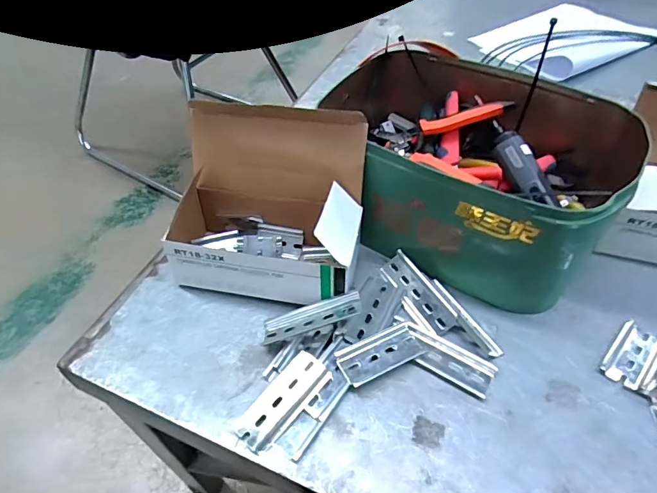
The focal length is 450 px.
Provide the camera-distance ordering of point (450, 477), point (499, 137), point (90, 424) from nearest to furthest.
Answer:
point (450, 477)
point (499, 137)
point (90, 424)

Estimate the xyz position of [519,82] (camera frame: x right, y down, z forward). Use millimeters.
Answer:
(216, -187, 528)

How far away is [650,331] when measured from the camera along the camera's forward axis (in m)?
0.45

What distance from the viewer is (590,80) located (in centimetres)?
76.9

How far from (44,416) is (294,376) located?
0.71 m

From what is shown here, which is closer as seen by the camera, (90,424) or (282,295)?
(282,295)

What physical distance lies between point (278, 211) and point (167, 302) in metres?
0.15

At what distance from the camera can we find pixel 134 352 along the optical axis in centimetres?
42.9

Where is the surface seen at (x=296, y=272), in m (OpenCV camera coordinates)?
(-0.031, 0.024, 0.424)

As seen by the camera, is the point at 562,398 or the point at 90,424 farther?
the point at 90,424

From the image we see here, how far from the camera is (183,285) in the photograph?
0.48 m

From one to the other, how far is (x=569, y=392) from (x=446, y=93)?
1.213 feet

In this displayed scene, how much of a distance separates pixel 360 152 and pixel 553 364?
26.7cm

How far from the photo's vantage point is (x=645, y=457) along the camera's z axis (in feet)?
1.23

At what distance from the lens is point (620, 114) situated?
47.7 cm

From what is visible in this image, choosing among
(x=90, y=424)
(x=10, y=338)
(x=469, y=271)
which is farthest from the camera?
(x=10, y=338)

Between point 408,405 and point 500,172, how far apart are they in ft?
0.88

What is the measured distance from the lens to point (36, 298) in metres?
0.99

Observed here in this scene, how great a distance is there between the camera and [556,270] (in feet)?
1.46

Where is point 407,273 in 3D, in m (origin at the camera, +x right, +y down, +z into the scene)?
(0.083, 0.029, 0.486)

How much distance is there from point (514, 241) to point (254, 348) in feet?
0.85

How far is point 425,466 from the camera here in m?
0.36

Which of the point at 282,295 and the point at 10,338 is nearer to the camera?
the point at 282,295
